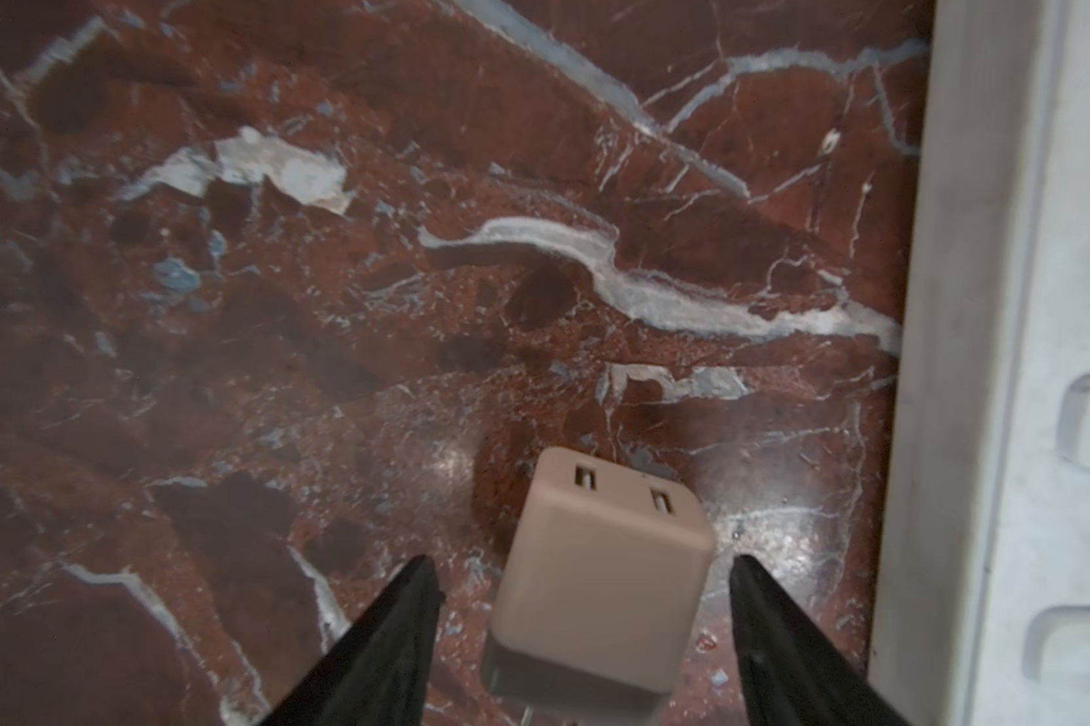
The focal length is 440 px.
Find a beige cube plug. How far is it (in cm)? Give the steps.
Position in the image: (610, 555)
Edges: (511, 549), (697, 606)
Span in pixels = sqrt((697 - 511)**2 + (606 - 549)**2) = 195 px
True span ~ 4.1 cm
Depth = focal length * true span / span in pixels = 440 * 4.1 / 195 = 9.3 cm
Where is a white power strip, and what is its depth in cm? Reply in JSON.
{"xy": [1051, 479], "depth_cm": 7.9}
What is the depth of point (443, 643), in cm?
12.1
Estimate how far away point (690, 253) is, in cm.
10.5
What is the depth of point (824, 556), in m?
0.114
